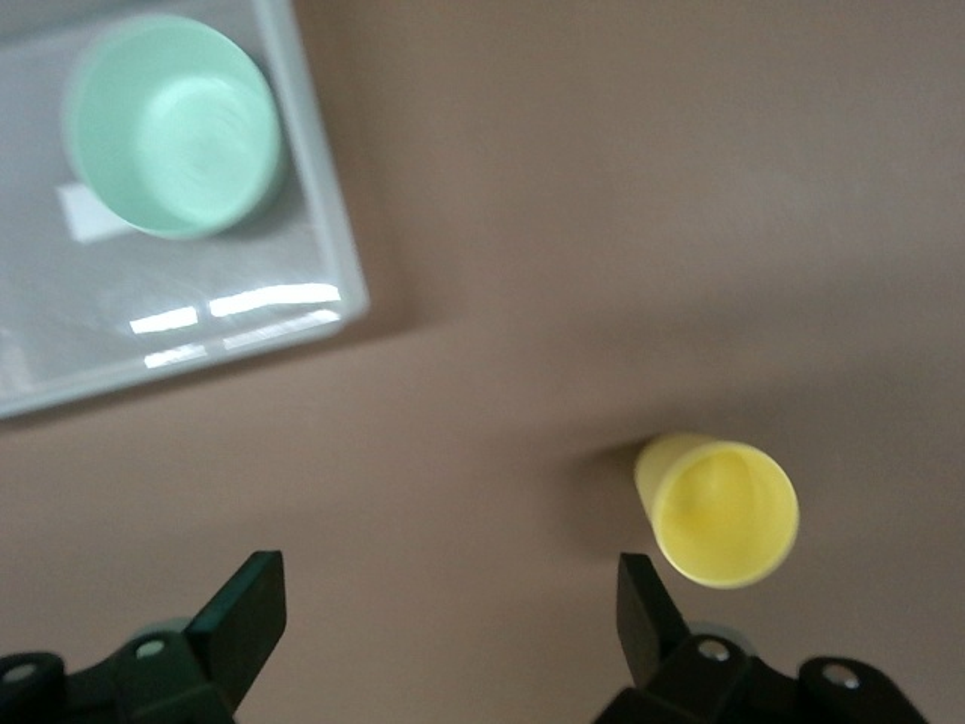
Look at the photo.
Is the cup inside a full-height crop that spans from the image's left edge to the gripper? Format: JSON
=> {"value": "no"}
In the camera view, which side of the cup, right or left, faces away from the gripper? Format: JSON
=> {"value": "right"}
